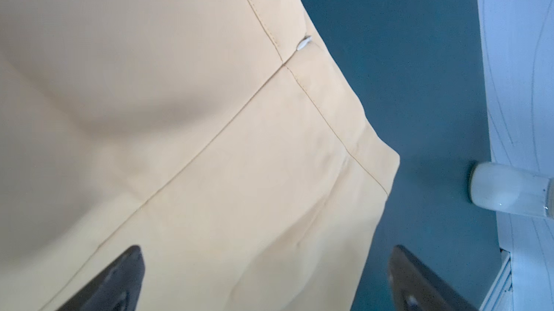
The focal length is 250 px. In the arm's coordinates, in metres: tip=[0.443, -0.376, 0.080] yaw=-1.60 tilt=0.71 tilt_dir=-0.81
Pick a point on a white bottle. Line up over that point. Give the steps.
White bottle: pixel (513, 193)
Going straight down, the gripper lands at: (206, 215)
Gap right in the picture ≈ 0.389 m
Gap up in the picture ≈ -0.033 m (as if seen from straight overhead; perspective puts the point's pixel above the landing spot)
Picture right, in the arm's axes = (cos(yaw), sin(yaw)) = (cos(-1.60), sin(-1.60)) = (-0.029, -1.000)
Picture up, in the arm's axes = (-sin(yaw), cos(yaw)) = (1.000, -0.029)
Move = gap right · picture right + gap up · picture up = 0.389 · (-0.029, -1.000) + (-0.033) · (1.000, -0.029) = (-0.044, -0.388) m
Goal = tip + move = (0.443, -0.376) + (-0.044, -0.388) = (0.399, -0.764) m
Length of the move = √((-0.044)² + (-0.388)²) = 0.390 m
Lined up already (within 0.02 m)? 0.390 ≥ 0.02, so no
